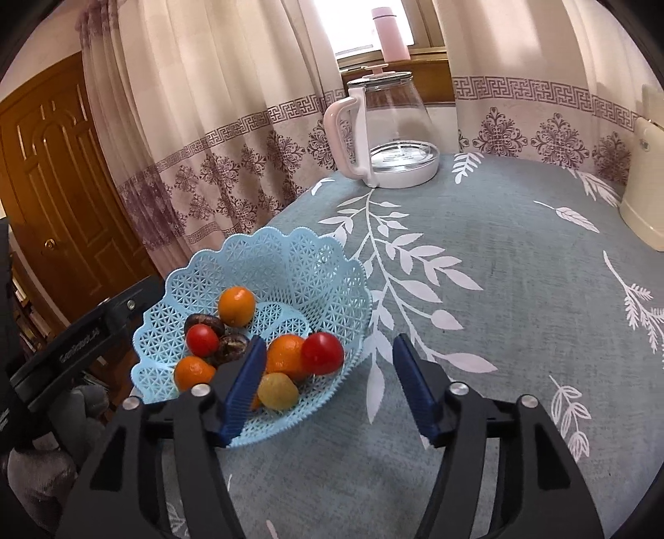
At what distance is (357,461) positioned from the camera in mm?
132

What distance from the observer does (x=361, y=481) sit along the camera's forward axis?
0.397 feet

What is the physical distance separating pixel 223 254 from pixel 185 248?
1.275 metres

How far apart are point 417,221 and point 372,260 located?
86mm

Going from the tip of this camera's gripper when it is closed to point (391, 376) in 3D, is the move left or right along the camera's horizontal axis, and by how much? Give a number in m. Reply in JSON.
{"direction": "right", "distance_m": 0.045}

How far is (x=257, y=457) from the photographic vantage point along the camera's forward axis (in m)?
0.144

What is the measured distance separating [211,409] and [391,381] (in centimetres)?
13.9

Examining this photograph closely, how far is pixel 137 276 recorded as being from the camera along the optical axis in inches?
54.61

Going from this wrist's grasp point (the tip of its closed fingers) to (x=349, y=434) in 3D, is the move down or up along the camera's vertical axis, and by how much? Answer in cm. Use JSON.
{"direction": "down", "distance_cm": 7.3}

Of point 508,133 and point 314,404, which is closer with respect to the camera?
point 314,404

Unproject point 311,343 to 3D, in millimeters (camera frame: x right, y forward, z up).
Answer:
(-12, 164, -46)

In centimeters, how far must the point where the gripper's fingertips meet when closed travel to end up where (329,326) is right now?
8.8

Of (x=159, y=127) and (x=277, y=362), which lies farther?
(x=159, y=127)

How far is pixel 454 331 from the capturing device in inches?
7.35

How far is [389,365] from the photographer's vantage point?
18.3cm

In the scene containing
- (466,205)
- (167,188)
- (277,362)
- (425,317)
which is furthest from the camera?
(167,188)

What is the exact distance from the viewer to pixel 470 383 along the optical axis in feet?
0.495

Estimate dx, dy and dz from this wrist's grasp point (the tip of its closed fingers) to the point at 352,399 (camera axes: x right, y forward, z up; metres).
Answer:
(0.015, 0.040, -0.055)

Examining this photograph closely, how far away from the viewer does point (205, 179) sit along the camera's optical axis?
2.885 feet

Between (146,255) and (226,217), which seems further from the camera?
(146,255)

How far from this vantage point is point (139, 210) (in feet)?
3.624

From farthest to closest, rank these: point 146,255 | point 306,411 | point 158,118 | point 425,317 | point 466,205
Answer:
point 146,255, point 158,118, point 466,205, point 425,317, point 306,411

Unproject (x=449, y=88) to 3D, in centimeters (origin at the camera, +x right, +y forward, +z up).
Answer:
(26.2, 40.5, 40.8)

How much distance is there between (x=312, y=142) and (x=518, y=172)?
19.03 inches

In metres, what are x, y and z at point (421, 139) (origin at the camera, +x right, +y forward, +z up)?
(0.162, 0.385, 0.237)

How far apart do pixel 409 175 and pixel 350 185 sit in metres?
0.110

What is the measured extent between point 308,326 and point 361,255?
0.103 m
